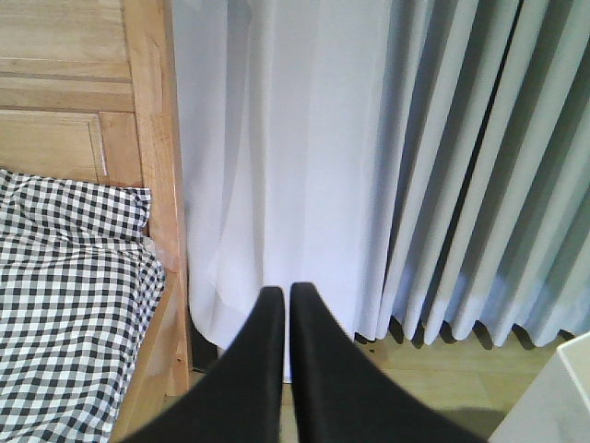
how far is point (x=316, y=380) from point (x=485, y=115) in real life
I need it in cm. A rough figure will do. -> It comes to 107 centimeters.
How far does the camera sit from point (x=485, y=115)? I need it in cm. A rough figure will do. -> 103 centimeters.
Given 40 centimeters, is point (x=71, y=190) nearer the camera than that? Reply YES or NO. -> NO
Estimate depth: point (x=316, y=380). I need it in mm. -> Its depth is about 77 millimeters.
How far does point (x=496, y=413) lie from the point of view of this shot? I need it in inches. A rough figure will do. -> 47 inches.
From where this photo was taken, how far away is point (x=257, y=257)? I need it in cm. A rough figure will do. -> 100 centimeters, roughly.
